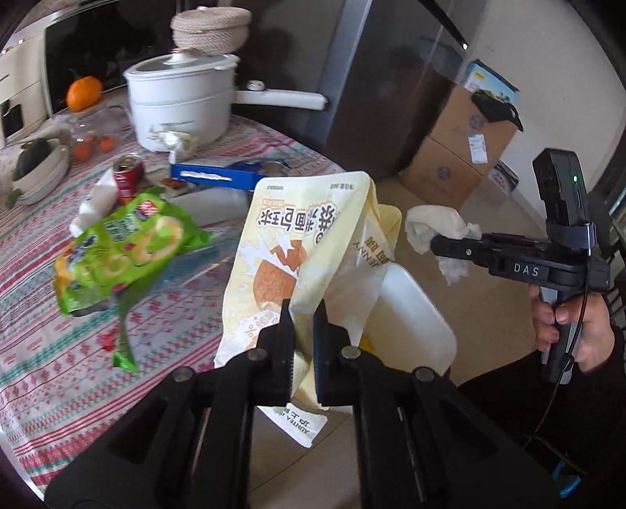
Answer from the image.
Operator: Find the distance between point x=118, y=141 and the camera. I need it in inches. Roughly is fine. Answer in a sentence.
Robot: In this image, the depth of point x=118, y=141 is roughly 15 in.
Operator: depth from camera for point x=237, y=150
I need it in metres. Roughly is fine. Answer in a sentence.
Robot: The z-distance from the camera to point x=237, y=150 is 0.45 m.
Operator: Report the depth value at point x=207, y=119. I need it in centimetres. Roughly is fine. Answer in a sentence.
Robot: The camera sees point x=207, y=119 at a depth of 38 cm.
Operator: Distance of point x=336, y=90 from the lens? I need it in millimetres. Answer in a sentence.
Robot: The range from the camera to point x=336, y=90 is 461 mm.
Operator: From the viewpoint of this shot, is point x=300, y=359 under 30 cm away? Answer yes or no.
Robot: Yes
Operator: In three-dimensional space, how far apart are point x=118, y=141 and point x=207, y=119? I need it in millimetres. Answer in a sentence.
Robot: The estimated distance from point x=207, y=119 to point x=118, y=141 is 235 mm.
